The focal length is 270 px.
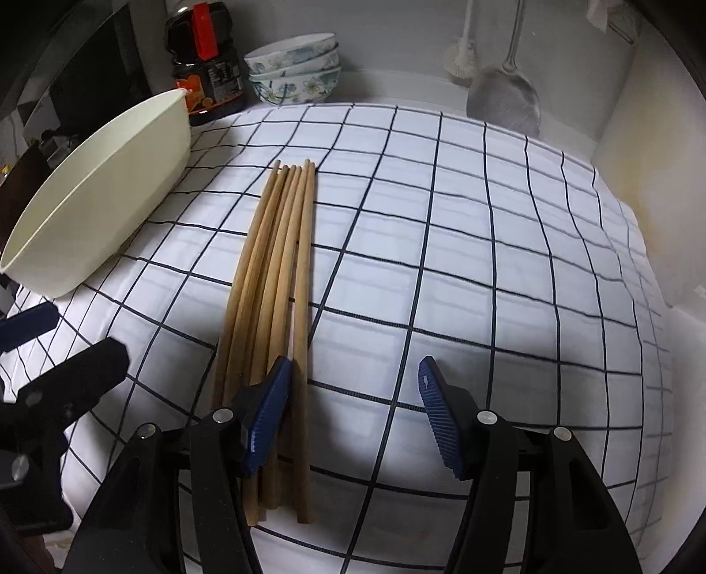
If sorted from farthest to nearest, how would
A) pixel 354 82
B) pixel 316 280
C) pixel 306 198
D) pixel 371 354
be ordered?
pixel 354 82, pixel 306 198, pixel 316 280, pixel 371 354

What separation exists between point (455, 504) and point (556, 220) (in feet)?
0.734

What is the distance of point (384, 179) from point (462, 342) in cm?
13.6

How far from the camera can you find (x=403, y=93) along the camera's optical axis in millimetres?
301

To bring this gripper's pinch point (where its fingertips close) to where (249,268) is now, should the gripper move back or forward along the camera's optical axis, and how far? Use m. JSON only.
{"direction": "forward", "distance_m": 0.020}

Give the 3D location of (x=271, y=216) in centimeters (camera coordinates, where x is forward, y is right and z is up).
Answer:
(17.3, -5.7, 5.8)

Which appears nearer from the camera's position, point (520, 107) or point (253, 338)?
point (253, 338)

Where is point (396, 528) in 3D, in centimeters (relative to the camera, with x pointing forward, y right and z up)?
(8.7, 1.8, -10.0)

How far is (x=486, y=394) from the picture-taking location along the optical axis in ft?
0.387

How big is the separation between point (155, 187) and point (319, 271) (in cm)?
16.8

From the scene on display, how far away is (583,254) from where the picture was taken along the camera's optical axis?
0.521ft

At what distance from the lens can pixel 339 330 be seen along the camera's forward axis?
0.135 m

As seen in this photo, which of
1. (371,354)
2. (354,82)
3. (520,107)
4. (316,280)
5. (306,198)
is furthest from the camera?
(354,82)

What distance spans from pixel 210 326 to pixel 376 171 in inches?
6.63

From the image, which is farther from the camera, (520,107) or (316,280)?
(520,107)

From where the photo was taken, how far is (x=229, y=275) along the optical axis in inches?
6.01

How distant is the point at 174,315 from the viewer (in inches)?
5.47

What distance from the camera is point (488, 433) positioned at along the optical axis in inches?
2.64

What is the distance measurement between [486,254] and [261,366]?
148 mm

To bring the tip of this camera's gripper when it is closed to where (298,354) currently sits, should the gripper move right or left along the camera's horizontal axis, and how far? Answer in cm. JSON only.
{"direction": "left", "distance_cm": 2.8}

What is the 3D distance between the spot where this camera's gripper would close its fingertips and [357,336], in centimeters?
2.0

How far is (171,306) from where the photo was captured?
0.466 ft

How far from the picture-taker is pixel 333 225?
171 mm

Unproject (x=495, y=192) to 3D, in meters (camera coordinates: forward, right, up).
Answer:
(0.193, 0.118, 0.091)

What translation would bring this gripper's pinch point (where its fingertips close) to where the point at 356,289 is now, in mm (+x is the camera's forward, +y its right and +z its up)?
(18, 0, 43)

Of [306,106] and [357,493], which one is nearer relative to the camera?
[357,493]

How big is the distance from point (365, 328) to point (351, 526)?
3.82 inches
